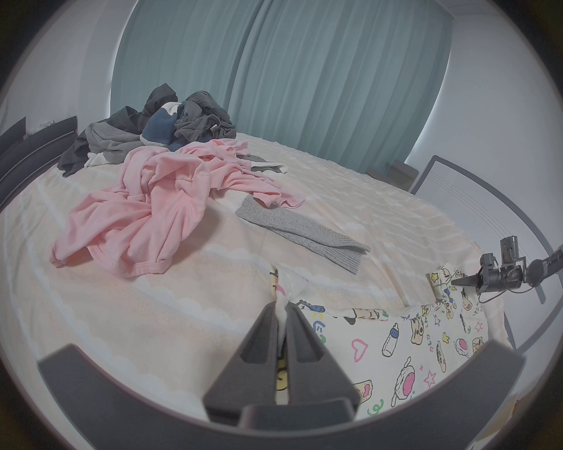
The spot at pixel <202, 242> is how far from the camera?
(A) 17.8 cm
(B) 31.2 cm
A
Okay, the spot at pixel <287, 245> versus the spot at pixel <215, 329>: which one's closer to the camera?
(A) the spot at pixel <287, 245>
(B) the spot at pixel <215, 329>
B
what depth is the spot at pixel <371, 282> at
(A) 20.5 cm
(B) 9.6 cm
A
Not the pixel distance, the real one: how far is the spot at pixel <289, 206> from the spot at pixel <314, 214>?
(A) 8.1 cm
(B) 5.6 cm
B
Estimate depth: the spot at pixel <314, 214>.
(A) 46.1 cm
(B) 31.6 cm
B
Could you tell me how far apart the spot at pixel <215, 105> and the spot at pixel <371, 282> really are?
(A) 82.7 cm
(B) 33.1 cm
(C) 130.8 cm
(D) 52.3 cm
D
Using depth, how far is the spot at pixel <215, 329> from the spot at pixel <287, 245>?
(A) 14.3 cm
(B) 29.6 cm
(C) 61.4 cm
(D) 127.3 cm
A
